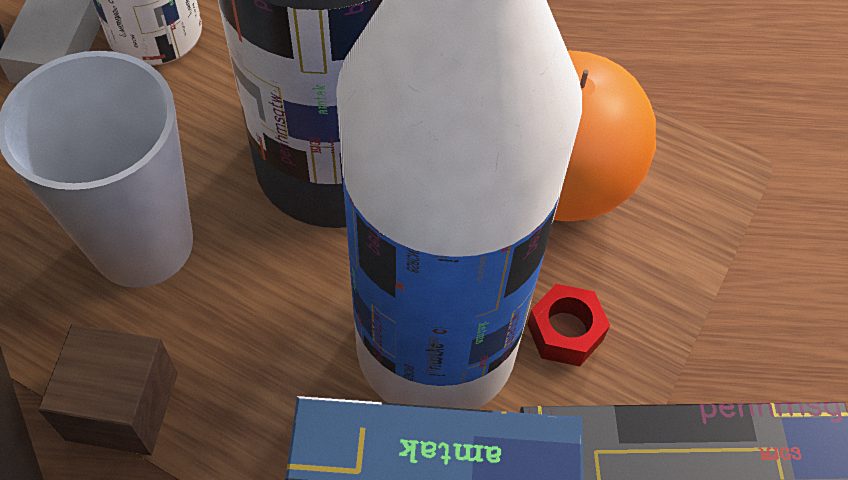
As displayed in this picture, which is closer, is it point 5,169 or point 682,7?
point 5,169

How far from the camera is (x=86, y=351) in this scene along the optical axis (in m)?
0.41

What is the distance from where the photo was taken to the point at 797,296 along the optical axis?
0.48 metres

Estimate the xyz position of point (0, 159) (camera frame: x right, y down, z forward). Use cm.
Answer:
(-22.2, -4.2, 50.4)

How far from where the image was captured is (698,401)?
0.45 meters

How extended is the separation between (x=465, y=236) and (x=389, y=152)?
40 mm

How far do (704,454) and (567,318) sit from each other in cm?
11.7

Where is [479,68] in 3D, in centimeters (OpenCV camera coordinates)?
(1.5, -4.5, 25.5)

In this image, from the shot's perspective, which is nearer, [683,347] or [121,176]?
[121,176]

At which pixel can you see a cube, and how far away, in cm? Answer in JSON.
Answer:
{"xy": [109, 389], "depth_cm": 40.0}

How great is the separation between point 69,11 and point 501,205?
0.35 metres

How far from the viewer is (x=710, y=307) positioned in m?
0.47

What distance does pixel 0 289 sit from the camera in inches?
18.34

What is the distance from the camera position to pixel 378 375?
1.388ft

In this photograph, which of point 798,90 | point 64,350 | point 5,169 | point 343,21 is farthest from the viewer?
point 798,90

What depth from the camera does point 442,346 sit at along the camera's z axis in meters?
0.37

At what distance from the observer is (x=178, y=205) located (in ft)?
1.42

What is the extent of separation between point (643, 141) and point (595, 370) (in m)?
0.11

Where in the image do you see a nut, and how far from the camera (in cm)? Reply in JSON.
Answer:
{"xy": [577, 307], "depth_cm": 45.9}
